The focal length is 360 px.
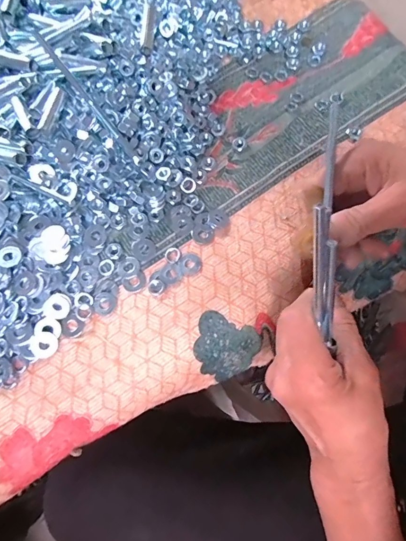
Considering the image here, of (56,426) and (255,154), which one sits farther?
(255,154)

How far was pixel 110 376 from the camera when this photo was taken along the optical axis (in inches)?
10.96

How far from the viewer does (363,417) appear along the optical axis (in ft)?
0.73

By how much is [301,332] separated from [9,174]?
0.898 ft

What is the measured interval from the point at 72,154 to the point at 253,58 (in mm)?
205

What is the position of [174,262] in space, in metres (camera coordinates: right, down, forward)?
(-0.023, -0.007, 0.300)

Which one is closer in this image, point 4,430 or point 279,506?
point 4,430

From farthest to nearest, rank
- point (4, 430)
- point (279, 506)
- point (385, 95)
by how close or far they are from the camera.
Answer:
1. point (385, 95)
2. point (279, 506)
3. point (4, 430)

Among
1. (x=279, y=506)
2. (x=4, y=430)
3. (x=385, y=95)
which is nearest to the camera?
(x=4, y=430)

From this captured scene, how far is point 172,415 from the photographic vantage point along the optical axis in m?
0.32

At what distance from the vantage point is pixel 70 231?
0.31 meters

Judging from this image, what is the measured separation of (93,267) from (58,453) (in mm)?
142

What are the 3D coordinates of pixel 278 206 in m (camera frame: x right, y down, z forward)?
(0.066, -0.056, 0.312)

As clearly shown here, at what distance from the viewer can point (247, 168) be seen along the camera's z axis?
32.8 centimetres

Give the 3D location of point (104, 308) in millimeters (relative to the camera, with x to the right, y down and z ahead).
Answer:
(-78, 30, 295)

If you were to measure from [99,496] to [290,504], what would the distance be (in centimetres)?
15.5

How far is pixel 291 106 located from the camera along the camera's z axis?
1.117ft

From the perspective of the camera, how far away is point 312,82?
34.8 centimetres

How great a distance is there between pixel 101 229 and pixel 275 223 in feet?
0.49

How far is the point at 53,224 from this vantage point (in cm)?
31.4

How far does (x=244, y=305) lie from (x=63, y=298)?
0.14 meters

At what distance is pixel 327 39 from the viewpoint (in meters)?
0.36

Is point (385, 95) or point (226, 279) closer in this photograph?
point (226, 279)
